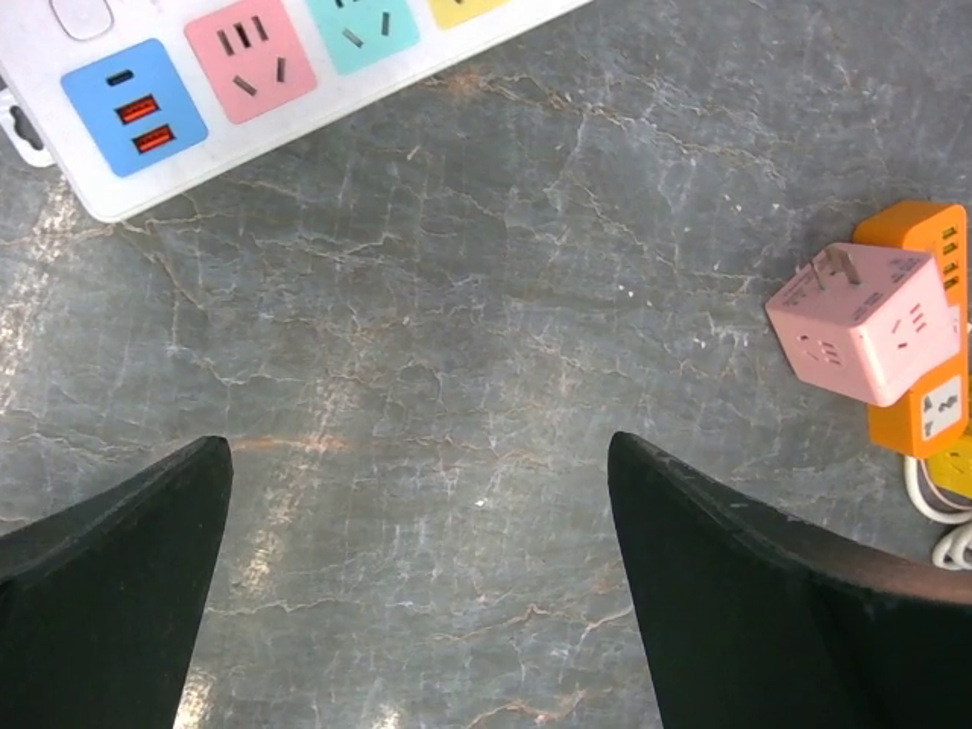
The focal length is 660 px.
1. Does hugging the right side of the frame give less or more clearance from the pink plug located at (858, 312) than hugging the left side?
Less.
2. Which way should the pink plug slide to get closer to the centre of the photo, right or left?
Left.
